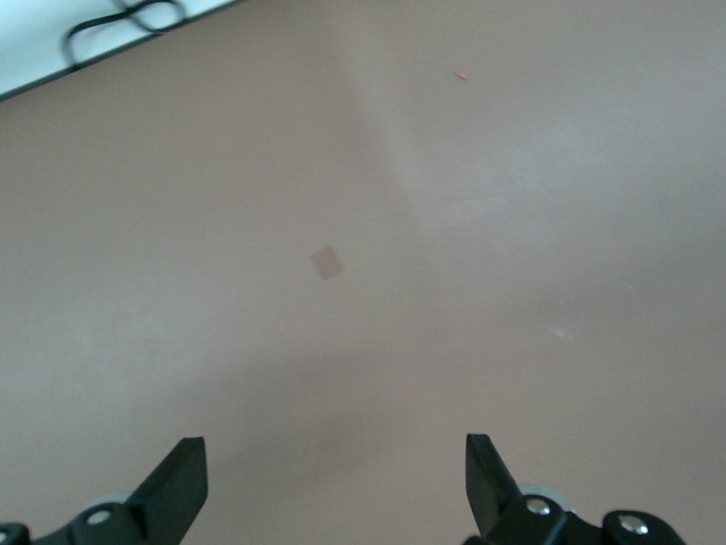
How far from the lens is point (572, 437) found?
44.1 centimetres

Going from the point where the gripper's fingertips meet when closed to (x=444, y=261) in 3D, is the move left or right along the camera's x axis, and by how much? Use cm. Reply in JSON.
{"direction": "right", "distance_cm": 8.8}

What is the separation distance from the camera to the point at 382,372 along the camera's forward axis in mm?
447

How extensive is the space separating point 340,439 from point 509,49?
1.413 feet

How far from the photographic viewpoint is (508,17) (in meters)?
0.438

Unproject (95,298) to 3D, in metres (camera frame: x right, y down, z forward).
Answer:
(-0.284, 0.022, 0.458)

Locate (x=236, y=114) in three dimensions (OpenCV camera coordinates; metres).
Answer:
(-0.134, -0.168, 0.450)

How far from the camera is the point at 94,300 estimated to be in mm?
458

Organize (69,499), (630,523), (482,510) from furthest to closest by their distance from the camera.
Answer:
(69,499) → (482,510) → (630,523)

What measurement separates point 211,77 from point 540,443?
502 mm

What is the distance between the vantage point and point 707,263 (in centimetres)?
43.3

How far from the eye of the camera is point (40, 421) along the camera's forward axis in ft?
1.514

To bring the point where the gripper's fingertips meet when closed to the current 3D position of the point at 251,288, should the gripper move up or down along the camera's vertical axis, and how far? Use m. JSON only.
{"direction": "up", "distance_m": 0.050}

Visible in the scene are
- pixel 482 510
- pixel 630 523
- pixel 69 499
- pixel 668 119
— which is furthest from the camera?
pixel 69 499

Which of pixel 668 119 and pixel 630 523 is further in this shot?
pixel 668 119

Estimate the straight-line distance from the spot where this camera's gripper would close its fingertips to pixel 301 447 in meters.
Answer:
0.314

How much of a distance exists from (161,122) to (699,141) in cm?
54.4

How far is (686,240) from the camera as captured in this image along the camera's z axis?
43.4cm

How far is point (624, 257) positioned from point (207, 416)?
455 mm

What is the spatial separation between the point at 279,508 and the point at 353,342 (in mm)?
189

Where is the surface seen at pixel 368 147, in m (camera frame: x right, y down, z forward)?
(0.002, -0.132, 0.445)

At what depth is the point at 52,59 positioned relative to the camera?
0.449 m

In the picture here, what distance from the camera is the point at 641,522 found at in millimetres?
93

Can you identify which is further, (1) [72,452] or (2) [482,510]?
(1) [72,452]

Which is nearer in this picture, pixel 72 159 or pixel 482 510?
pixel 482 510

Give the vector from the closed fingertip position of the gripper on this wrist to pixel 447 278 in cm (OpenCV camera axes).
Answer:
(9.2, -6.1, 28.0)

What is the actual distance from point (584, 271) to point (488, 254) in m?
0.098
